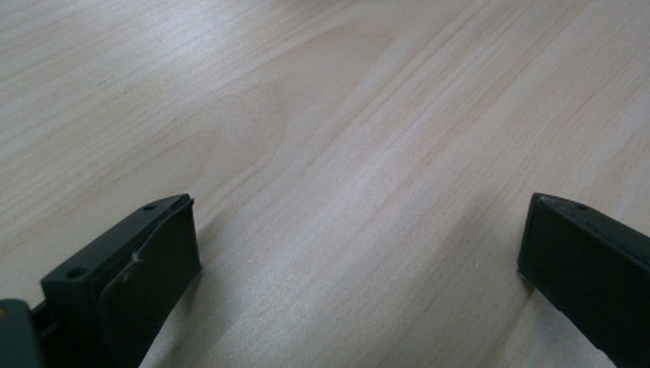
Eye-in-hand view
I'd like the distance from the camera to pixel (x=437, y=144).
About 116mm
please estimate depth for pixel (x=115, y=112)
About 121mm
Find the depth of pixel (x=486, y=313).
About 92mm
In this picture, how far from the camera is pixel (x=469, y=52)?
About 137mm
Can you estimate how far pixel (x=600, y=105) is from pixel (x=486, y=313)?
About 95mm
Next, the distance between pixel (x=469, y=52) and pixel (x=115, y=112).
About 140mm
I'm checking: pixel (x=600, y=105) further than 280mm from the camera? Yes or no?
No
